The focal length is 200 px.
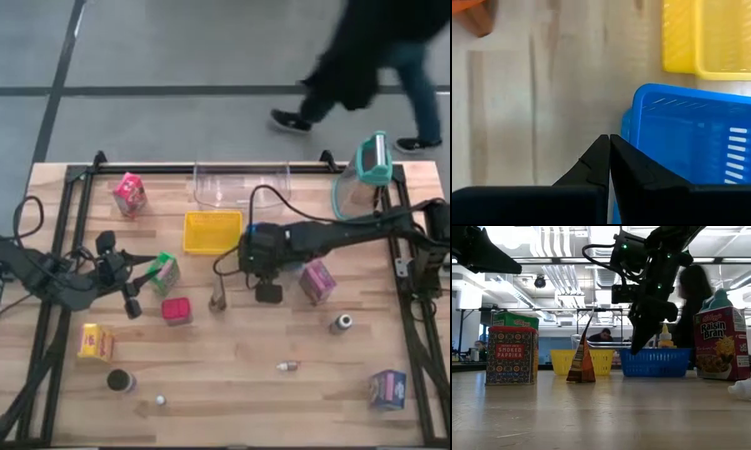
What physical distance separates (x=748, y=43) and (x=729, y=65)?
0.084 ft

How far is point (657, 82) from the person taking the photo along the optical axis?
0.164 m

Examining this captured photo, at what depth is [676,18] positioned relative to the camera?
141 mm

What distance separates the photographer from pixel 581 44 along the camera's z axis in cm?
15.2

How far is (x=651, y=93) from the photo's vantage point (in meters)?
0.099

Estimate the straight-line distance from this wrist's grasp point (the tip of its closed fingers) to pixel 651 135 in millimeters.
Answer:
60

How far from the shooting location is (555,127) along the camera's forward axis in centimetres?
15.0

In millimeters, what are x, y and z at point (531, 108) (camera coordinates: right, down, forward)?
(-51, -3, 146)

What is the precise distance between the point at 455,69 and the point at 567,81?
0.254 feet

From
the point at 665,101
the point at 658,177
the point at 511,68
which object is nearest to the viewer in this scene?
the point at 658,177

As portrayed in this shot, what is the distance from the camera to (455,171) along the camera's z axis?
0.137 meters

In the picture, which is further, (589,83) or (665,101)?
(589,83)

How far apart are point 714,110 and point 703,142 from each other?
0.043 meters

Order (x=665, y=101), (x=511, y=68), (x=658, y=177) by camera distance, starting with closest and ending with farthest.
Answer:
(x=658, y=177) < (x=665, y=101) < (x=511, y=68)

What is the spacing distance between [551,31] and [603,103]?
0.066m

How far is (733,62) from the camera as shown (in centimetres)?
17.4

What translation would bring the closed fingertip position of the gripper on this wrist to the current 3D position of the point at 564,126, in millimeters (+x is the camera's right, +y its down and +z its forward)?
(-34, -8, 41)

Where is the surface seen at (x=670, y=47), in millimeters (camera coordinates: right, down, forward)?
(50, -47, 149)

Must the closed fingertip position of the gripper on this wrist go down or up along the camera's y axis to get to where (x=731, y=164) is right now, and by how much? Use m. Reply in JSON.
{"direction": "down", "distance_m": 0.024}

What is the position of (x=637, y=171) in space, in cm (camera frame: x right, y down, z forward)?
(1.2, 2.0, 6.8)

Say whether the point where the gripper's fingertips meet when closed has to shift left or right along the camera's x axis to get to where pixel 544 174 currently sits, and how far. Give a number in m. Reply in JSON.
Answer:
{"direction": "left", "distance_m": 0.049}

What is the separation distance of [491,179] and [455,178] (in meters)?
0.024

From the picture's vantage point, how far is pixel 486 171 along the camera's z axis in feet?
0.461

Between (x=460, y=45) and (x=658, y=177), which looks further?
(x=460, y=45)

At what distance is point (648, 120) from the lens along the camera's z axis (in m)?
0.158

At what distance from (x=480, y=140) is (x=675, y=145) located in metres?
0.147
